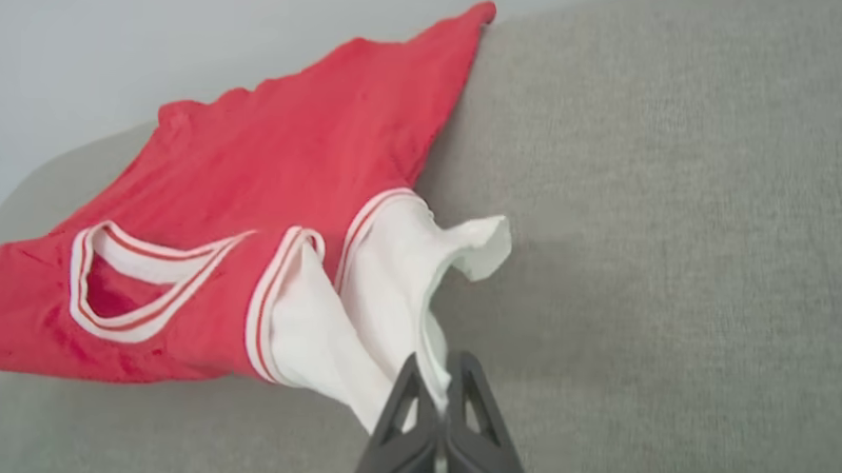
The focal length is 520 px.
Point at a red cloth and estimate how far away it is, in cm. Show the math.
Position in the image: (255, 173)
Edges: (57, 375), (495, 12)
Span in the image = sqrt((495 - 57)^2 + (375 - 12)^2) = 569 px
Real span ≈ 36.7 cm
Depth = focal length * real span / span in the image = 520 * 36.7 / 569 = 33.5 cm
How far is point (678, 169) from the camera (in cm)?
24.9
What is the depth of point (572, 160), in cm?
27.6
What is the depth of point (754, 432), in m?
0.189
